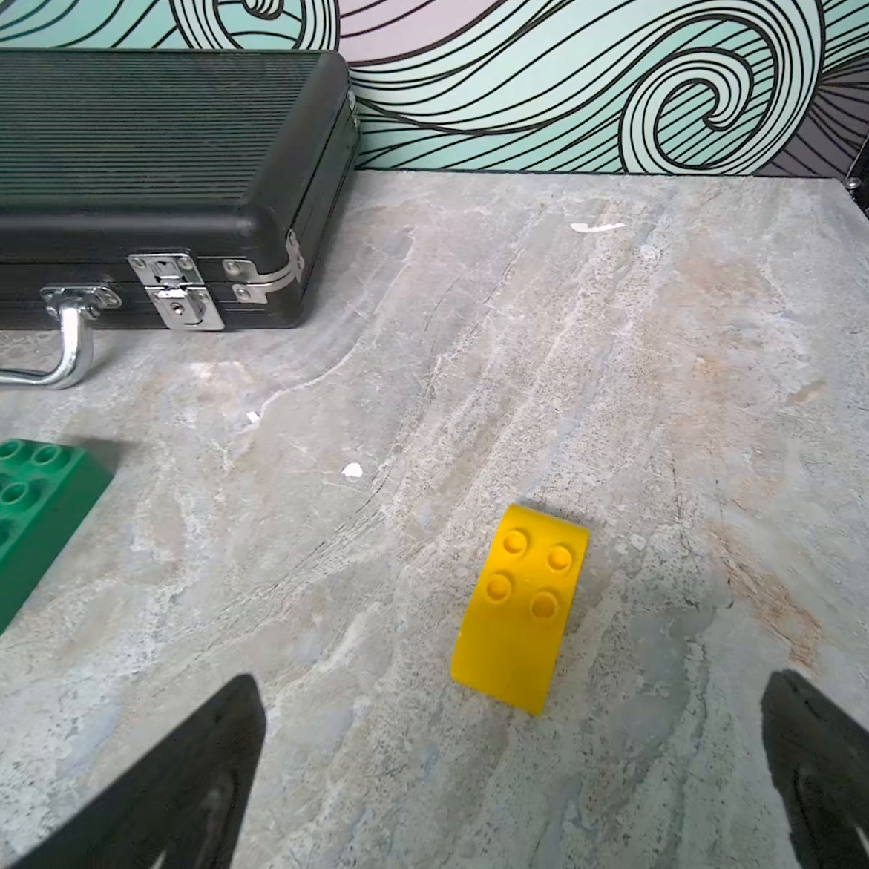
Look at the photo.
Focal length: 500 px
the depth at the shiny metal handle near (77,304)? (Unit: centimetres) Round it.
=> 24cm.
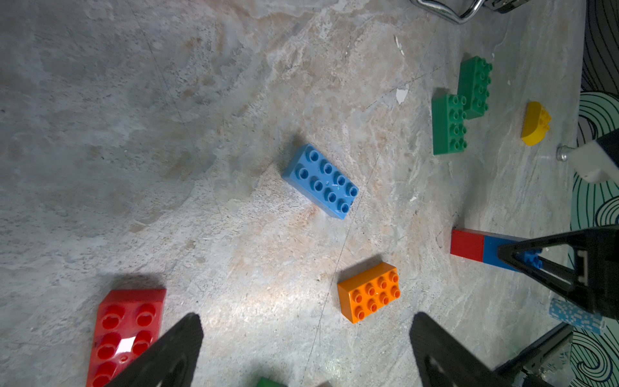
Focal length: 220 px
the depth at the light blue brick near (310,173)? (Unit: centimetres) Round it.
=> 18cm.
